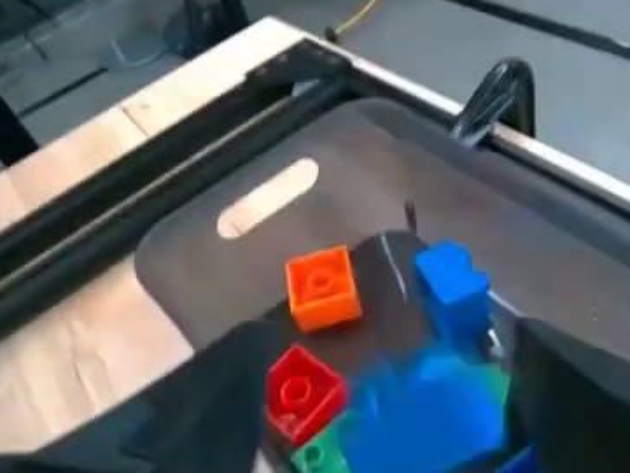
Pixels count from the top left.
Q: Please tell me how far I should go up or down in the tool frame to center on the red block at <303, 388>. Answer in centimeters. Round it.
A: The up/down offset of the red block at <303, 388> from the tool axis, in the end effector's frame, is 8 centimeters down.
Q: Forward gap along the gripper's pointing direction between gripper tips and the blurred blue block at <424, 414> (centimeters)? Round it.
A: Around 8 centimeters forward.
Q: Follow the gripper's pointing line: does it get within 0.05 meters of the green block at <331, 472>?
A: No.
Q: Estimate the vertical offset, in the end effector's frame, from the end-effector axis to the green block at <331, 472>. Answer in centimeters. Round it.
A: The up/down move of the end effector in its own frame that lines it up with the green block at <331, 472> is 9 centimeters down.
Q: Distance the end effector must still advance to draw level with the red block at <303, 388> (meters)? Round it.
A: Estimated 0.11 meters.
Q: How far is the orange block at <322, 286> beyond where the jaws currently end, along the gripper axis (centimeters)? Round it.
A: 15 centimeters more.
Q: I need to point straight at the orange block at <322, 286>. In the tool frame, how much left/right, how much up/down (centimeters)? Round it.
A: Aligning the claw with the orange block at <322, 286> in the tool frame takes 2 centimeters left and 6 centimeters down.
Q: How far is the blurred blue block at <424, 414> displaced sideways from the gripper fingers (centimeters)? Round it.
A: For the blurred blue block at <424, 414>: 2 centimeters right.
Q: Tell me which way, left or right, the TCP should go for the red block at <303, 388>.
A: That's left.
